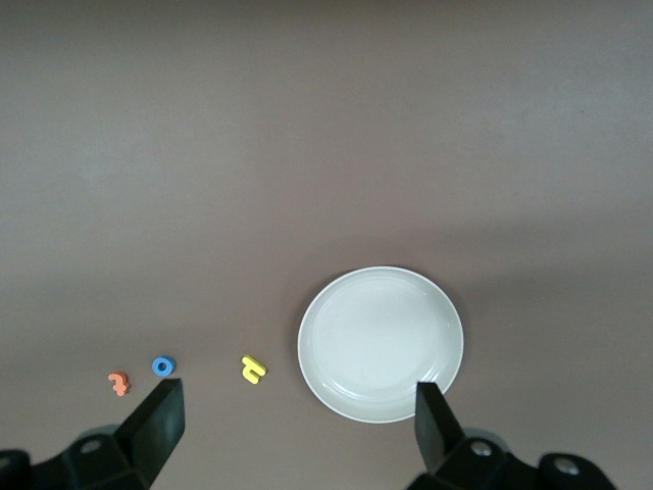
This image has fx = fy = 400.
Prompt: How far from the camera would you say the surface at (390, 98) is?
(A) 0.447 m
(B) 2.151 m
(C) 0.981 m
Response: (A) 0.447 m

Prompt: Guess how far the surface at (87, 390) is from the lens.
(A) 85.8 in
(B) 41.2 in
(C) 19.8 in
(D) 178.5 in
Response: (C) 19.8 in

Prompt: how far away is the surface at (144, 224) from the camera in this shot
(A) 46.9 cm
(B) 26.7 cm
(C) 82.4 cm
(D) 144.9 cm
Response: (A) 46.9 cm

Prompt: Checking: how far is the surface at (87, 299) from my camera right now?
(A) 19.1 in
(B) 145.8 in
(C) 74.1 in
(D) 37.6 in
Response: (A) 19.1 in

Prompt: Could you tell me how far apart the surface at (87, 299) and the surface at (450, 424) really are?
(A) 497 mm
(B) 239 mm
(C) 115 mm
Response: (A) 497 mm

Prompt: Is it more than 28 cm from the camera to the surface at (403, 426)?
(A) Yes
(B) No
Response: (A) Yes

